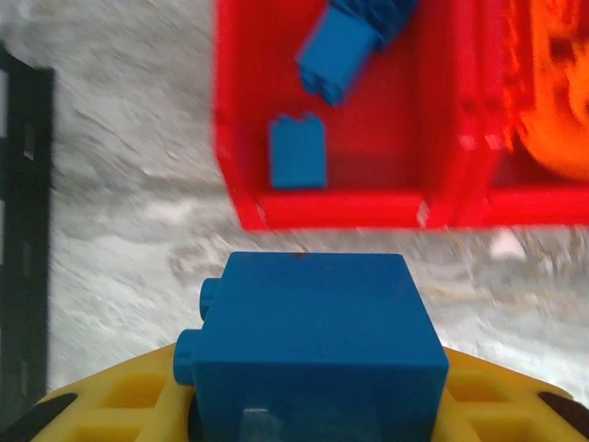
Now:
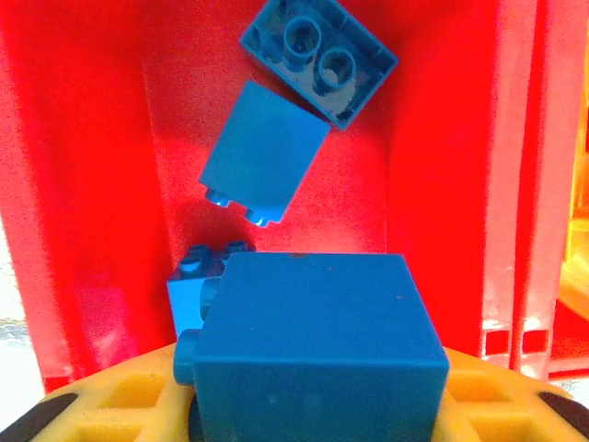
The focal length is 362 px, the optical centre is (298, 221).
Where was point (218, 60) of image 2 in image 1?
[311, 16]
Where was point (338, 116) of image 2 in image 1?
[382, 37]
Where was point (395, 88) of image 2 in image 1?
[419, 25]
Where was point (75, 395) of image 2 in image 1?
on the gripper
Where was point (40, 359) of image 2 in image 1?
[214, 99]
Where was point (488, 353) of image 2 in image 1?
[464, 112]
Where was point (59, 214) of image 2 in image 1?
[235, 33]
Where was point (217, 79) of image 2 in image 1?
[310, 27]
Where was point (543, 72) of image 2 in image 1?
out of view
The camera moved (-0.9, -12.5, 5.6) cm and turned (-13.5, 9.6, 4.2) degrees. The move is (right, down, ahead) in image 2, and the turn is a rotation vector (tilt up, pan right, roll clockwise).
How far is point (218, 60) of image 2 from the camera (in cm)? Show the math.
In image 1: (311, 16)
Lens distortion: small
With the camera's turn undone = (311, 16) rotated by (13.5, -9.6, -4.2) degrees = (225, -119)
Shift in y = -119 - 60 = -179 px
Pixels from centre = -119 - 221 = -340 px
Depth = (focal length * move down - pixels from centre * move ahead) / shift = (362 * (-12.5) - (-340) * 5.6) / (-179) = (-4525 - (-1904)) / (-179) = -2621 / (-179) = 14.6 cm
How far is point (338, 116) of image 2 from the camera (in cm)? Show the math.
In image 1: (382, 37)
Lens distortion: small
With the camera's turn undone = (382, 37) rotated by (13.5, -9.6, -4.2) degrees = (310, -86)
Shift in y = -86 - 116 = -202 px
Pixels from centre = -86 - 221 = -307 px
Depth = (focal length * move down - pixels from centre * move ahead) / shift = (362 * (-12.5) - (-307) * 5.6) / (-202) = (-4525 - (-1719.2)) / (-202) = -2805.8 / (-202) = 13.9 cm
